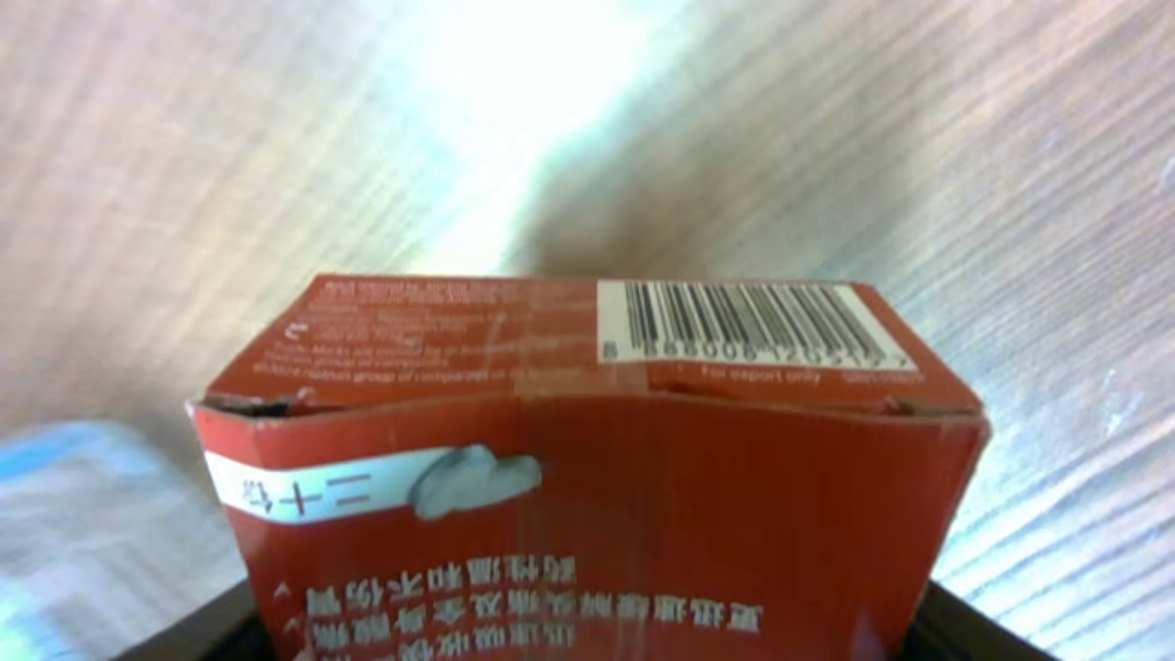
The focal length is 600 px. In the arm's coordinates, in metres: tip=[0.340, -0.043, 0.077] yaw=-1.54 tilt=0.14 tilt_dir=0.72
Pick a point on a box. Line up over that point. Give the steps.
Box: pixel (548, 469)
Spot straight below the gripper: (610, 354)
Error right in the image ≈ 0.000 m
Error up in the image ≈ 0.033 m (as if seen from straight overhead; perspective puts the point's pixel below the landing spot)
Image right, in the arm's axes = (cos(yaw), sin(yaw)) = (cos(-1.54), sin(-1.54)) = (0.031, -1.000)
Image up, in the arm's axes = (-sin(yaw), cos(yaw)) = (1.000, 0.031)
Move = error right · image right + error up · image up = 0.000 · (0.031, -1.000) + 0.033 · (1.000, 0.031) = (0.033, 0.001) m
Target = tip + move = (0.340, -0.043) + (0.033, 0.001) = (0.373, -0.042) m
Distance to move = √(0.033² + 0.001²) = 0.033 m
Already lined up (within 0.02 m)? 0.033 ≥ 0.02, so no
